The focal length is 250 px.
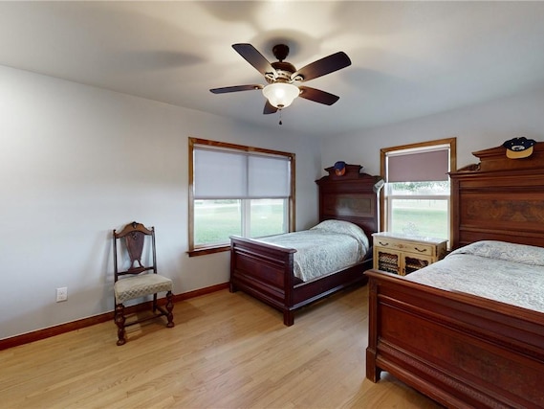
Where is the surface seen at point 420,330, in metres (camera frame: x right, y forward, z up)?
(0.96, 1.56, -0.81)

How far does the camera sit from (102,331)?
2565 mm

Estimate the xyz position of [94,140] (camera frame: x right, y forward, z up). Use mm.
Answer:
(-1872, 2727, 678)

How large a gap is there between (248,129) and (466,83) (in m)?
2.72

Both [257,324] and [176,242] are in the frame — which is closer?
[257,324]

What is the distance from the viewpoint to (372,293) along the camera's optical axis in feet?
5.96

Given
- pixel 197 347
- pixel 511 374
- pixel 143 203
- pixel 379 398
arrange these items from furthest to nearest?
1. pixel 143 203
2. pixel 197 347
3. pixel 379 398
4. pixel 511 374

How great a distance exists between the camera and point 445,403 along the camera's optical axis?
141 cm

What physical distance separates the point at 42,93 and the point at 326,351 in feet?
11.7

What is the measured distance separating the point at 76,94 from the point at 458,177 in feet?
14.4

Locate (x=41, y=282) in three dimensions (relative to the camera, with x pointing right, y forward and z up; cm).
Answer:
(-219, 248, -74)

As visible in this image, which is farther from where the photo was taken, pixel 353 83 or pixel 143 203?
pixel 143 203

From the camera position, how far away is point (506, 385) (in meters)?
1.23

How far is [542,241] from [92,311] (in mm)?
4719

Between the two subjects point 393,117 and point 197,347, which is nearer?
point 197,347

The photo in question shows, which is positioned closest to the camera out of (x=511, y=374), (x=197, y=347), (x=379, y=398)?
(x=511, y=374)

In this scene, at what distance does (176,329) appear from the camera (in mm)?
2584

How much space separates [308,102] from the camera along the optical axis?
2.99m

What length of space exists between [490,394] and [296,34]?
8.10 feet

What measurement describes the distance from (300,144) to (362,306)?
2877 millimetres

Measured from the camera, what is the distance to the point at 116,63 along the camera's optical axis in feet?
7.30

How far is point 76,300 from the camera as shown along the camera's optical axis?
8.64 feet

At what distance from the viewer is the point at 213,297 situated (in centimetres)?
334
